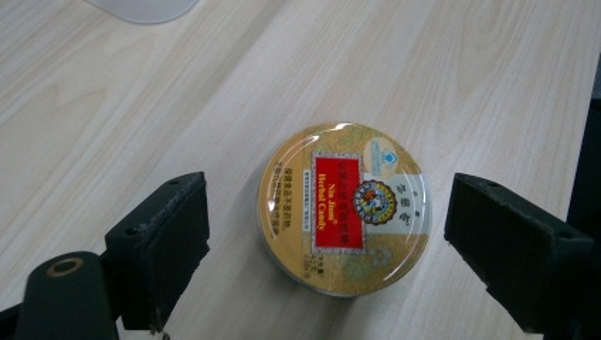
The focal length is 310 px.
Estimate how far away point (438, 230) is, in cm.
14.6
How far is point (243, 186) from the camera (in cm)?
14.6
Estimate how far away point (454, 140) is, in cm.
16.3
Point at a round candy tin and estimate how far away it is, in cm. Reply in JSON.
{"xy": [345, 199], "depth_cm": 12.3}
